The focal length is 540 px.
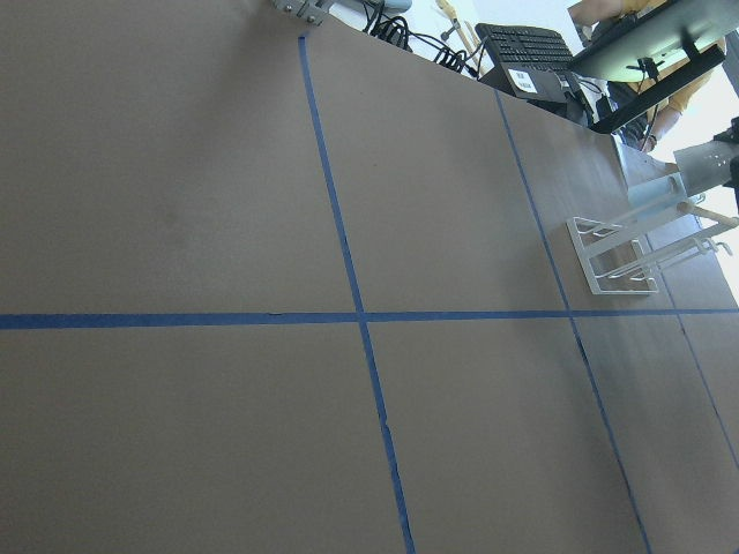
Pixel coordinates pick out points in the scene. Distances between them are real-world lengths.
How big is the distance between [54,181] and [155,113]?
0.371 ft

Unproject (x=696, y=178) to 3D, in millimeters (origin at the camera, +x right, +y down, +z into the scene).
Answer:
(444, -139, 728)

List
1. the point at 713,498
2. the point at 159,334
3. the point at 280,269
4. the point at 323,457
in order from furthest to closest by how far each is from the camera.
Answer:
the point at 713,498
the point at 280,269
the point at 323,457
the point at 159,334

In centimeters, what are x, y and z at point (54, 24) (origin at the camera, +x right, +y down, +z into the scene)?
(-25.8, -21.0, 43.7)

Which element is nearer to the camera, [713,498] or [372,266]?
[372,266]

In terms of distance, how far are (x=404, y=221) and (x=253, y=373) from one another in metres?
0.276

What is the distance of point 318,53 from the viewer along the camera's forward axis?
0.639m

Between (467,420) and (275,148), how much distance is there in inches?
13.54

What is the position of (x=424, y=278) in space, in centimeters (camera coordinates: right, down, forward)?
(6.1, -0.2, 60.8)

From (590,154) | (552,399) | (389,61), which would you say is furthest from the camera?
(590,154)

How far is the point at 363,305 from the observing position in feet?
1.754

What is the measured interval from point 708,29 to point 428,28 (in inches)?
24.16

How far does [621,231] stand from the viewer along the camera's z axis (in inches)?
32.11

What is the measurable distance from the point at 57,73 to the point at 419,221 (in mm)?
388

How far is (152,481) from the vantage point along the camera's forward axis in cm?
35.7

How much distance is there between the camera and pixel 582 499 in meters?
0.639

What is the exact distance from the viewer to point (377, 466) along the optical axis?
1.554 ft

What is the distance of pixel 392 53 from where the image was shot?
0.743 metres

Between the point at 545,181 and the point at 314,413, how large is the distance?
62.1 cm

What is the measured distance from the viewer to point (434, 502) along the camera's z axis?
498 mm

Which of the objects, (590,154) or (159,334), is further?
(590,154)

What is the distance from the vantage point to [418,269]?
60.8 cm
